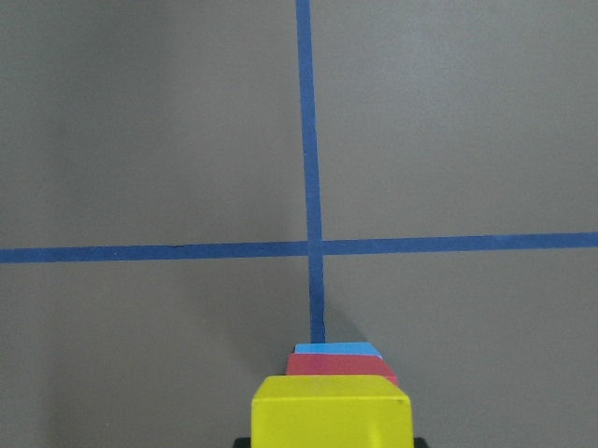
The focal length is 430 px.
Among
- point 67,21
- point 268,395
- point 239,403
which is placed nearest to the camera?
point 268,395

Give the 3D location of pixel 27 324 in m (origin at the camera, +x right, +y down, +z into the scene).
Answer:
(-0.186, 0.068, 0.296)

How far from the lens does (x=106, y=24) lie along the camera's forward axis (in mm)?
315

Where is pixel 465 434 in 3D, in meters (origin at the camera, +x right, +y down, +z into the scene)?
(0.109, 0.137, 0.283)

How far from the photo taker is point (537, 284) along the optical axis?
291 mm

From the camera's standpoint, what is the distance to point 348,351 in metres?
0.268

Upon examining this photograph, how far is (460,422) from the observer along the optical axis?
28.4 centimetres

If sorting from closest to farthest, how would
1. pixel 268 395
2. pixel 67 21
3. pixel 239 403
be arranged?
pixel 268 395
pixel 239 403
pixel 67 21

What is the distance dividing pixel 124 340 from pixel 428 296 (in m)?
0.207

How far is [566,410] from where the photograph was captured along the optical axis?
28.3 cm

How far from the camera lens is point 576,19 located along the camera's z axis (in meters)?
0.307

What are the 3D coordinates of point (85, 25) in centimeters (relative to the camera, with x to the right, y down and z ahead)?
(-15.6, -14.6, 31.6)

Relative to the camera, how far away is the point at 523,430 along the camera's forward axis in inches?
11.11

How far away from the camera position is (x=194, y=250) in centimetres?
29.8

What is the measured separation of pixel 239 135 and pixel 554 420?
0.932 ft

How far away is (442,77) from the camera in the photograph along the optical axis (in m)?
0.306

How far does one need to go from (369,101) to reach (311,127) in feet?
0.147

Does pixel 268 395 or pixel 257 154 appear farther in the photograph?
pixel 257 154

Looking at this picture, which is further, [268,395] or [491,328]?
[491,328]

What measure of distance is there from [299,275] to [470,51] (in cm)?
19.9

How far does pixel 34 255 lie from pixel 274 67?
213 mm

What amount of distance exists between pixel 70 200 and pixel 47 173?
26 mm
